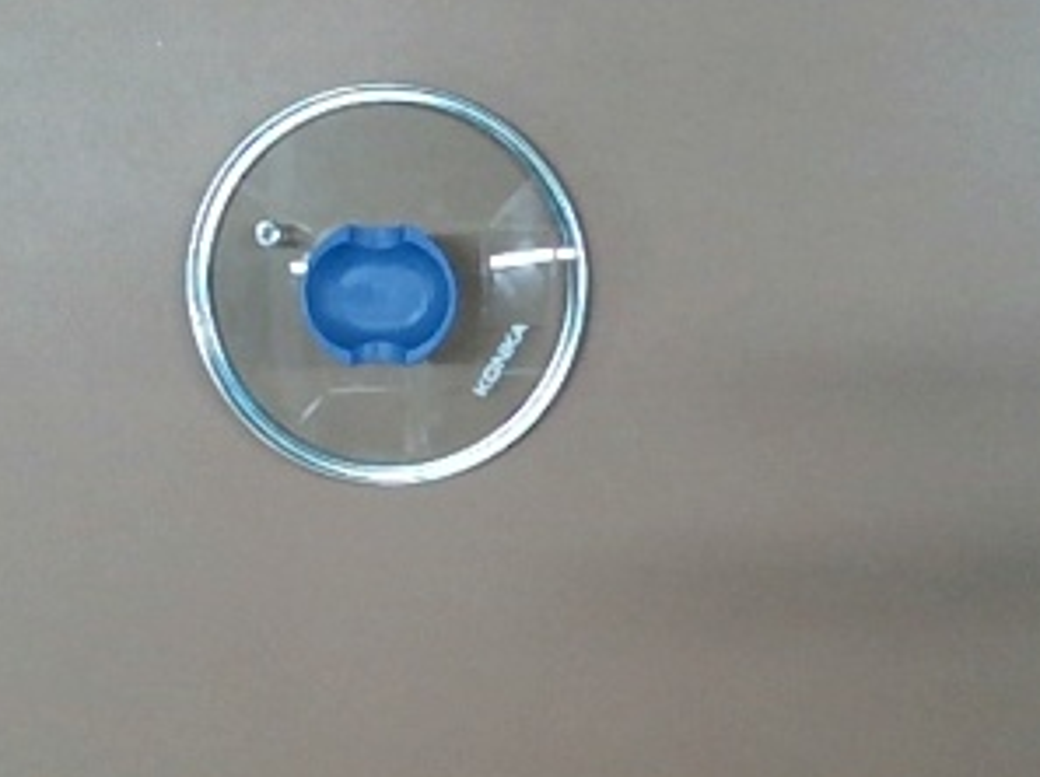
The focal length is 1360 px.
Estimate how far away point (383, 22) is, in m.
0.572
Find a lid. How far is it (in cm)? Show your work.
Pixel: (386, 250)
Edge pixels: (246, 141), (531, 426)
Apparent size = sqrt((531 - 246)^2 + (426 - 141)^2) = 403 px
Physical size: about 17.3 cm
Distance = focal length * physical size / apparent size = 1360 * 17.3 / 403 = 58.4 cm
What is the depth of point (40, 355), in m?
0.603
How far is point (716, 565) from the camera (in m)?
0.614
